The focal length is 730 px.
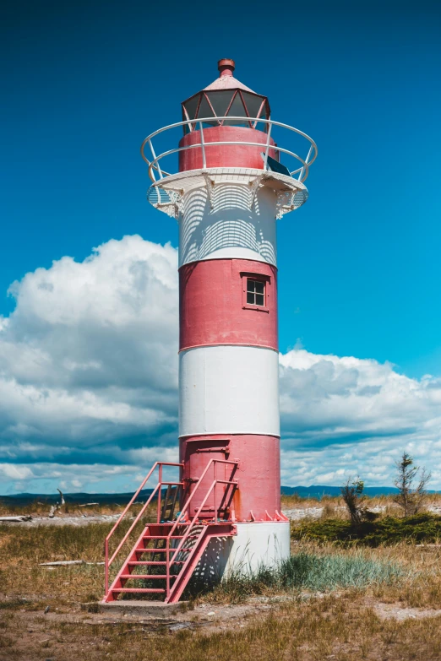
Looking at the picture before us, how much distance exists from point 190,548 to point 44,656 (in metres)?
4.85

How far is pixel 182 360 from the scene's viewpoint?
17.3 meters

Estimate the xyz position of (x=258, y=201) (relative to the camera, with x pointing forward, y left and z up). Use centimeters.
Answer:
(1770, -91, 311)

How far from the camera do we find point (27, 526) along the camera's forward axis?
91.2ft

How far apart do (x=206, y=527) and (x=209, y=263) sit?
6.02m

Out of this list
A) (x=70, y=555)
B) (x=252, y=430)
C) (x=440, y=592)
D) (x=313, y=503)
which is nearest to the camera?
(x=440, y=592)

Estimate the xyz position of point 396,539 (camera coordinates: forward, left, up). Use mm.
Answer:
(20656, -4951, -5889)

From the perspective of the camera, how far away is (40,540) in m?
23.7

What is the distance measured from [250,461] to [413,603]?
4.67 meters

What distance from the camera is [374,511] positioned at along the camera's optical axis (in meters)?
29.8

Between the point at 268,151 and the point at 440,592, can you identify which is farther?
the point at 268,151

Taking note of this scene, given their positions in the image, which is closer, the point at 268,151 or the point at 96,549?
the point at 268,151

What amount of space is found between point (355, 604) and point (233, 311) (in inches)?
270

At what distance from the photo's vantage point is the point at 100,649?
34.5 feet

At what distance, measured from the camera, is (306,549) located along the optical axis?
66.8 feet

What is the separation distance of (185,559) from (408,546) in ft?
23.9

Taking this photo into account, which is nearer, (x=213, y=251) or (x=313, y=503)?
(x=213, y=251)

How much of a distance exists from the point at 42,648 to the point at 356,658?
4443 millimetres

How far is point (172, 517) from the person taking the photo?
1638 centimetres

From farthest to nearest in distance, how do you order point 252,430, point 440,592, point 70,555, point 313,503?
1. point 313,503
2. point 70,555
3. point 252,430
4. point 440,592

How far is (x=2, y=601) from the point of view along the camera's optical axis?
47.4 feet

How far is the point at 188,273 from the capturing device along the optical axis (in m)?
17.5

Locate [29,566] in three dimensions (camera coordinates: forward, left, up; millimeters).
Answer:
(19734, 5139, -6352)
